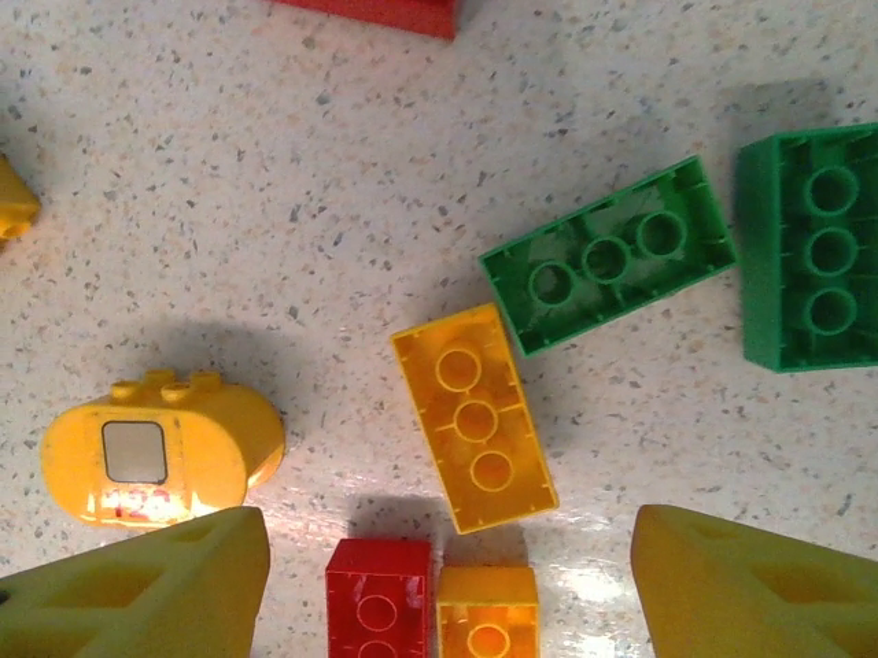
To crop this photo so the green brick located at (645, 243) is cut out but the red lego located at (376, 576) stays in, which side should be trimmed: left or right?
right
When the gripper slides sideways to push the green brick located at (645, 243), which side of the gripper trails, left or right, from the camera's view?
left
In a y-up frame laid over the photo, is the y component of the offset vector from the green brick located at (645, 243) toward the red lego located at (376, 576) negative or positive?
negative
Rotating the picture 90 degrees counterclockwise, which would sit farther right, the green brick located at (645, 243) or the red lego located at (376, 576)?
the red lego
